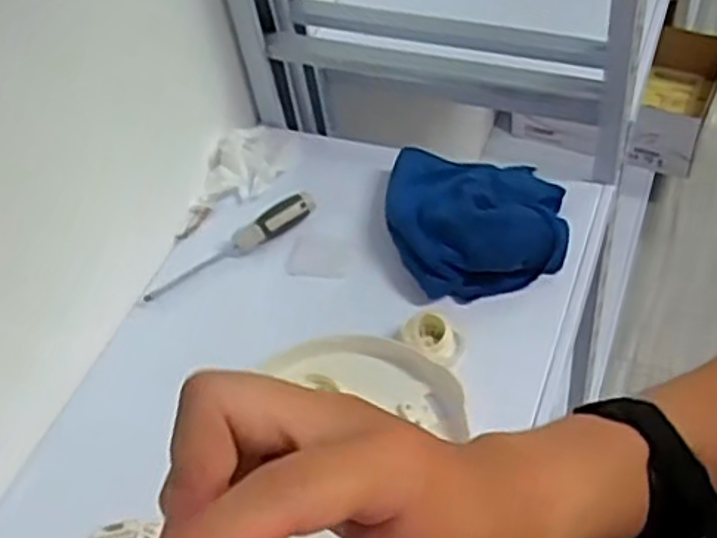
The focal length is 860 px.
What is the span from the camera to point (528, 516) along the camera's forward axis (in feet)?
0.927

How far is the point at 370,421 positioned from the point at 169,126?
2.307ft

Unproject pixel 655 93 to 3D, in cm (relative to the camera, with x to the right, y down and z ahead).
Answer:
(78.3, -46.0, 220.7)

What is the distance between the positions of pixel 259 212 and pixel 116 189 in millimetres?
142

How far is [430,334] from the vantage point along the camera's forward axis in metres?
0.762

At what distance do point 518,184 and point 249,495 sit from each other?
65.8 centimetres

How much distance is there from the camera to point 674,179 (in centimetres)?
210.0

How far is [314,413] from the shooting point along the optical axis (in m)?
0.257

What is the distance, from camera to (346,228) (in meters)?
0.886

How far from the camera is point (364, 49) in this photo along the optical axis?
0.942 m

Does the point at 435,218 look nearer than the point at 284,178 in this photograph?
Yes

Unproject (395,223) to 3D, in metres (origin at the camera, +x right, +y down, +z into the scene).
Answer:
(0.038, -0.043, 0.839)

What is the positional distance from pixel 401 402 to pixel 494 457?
429 mm

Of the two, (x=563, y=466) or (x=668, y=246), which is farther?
(x=668, y=246)

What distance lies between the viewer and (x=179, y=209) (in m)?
0.925

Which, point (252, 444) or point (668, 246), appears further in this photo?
point (668, 246)

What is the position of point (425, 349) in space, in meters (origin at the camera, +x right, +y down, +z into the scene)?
(0.059, 0.070, 0.736)

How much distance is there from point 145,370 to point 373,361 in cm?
20.8

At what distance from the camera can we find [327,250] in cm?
86.5

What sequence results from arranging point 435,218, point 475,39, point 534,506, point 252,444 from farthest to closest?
point 475,39, point 435,218, point 534,506, point 252,444

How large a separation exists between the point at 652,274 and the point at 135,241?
145.3 cm

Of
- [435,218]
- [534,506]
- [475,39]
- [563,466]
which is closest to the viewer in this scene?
[534,506]

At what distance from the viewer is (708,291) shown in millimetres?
2014
